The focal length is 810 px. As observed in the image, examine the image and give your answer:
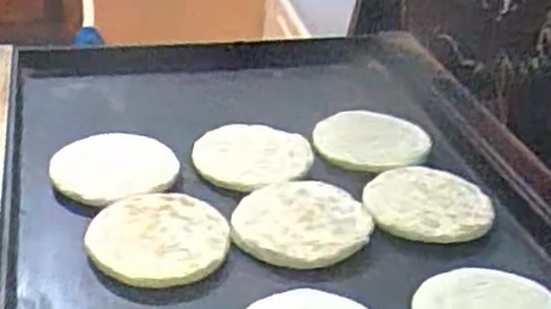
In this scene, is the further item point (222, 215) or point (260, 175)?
point (260, 175)

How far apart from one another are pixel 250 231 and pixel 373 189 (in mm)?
147

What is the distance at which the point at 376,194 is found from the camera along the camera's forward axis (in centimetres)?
80.1

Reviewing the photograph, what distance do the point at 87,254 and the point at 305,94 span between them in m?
0.443

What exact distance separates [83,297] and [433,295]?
0.292 metres

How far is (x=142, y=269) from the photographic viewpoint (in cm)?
69.3

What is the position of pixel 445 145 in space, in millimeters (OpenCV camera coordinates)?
(189, -10, 908)

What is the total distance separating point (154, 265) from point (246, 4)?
3.215ft

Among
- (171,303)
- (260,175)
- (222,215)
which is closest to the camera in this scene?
(171,303)

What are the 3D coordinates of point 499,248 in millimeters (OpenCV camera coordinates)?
(203, 86, 742)

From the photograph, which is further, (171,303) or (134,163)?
(134,163)

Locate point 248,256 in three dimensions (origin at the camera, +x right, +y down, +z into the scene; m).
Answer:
(-0.024, 0.090, 0.718)

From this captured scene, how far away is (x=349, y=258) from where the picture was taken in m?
0.718

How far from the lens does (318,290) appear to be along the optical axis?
0.687m

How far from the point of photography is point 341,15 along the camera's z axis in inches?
64.74

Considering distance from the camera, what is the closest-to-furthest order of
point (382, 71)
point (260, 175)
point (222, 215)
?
1. point (222, 215)
2. point (260, 175)
3. point (382, 71)

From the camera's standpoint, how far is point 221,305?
0.669 meters

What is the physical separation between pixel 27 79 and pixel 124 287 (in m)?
0.434

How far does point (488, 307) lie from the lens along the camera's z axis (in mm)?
673

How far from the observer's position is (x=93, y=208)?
0.772 metres

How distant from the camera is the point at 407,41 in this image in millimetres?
1050

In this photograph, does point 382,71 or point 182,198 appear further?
point 382,71

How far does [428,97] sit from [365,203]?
280 mm
